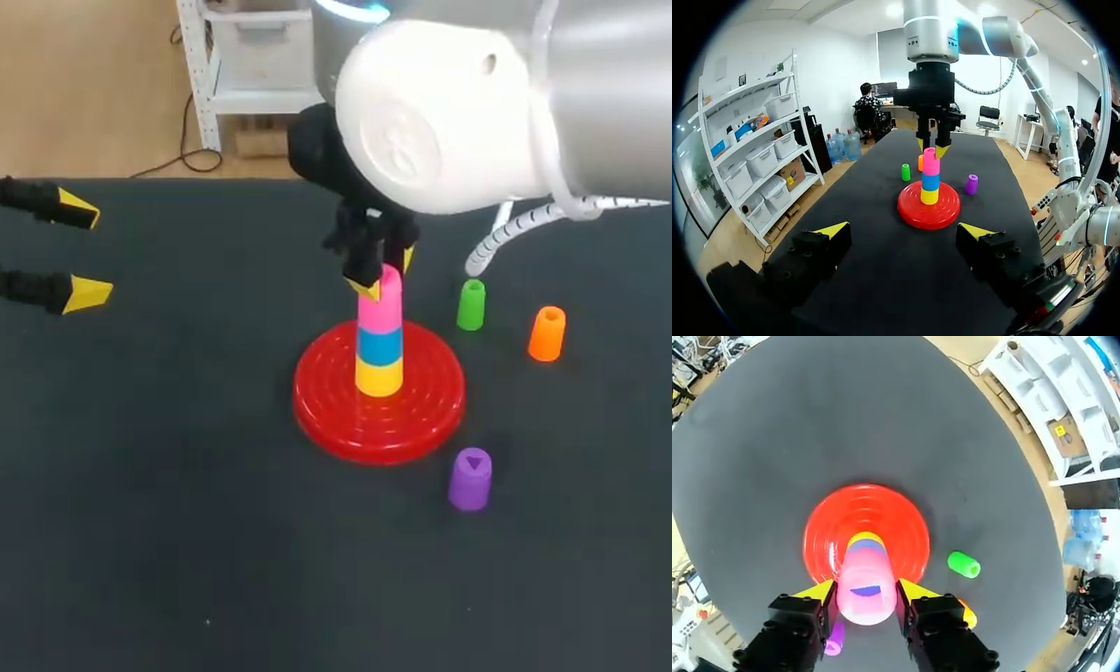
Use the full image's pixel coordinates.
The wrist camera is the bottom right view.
[INFO] closer: the point at [927, 384] or the point at [746, 572]: the point at [746, 572]
[INFO] distant one of the point at [929, 382], the point at [920, 644]: the point at [929, 382]
[INFO] depth to the point at [978, 591]: 10.8 in
[INFO] the point at [752, 542] camera distance: 8.7 in
[INFO] distance between the point at [978, 591] and the point at [929, 382]: 14.4 in
[INFO] depth reading for the point at [721, 566]: 8.1 in
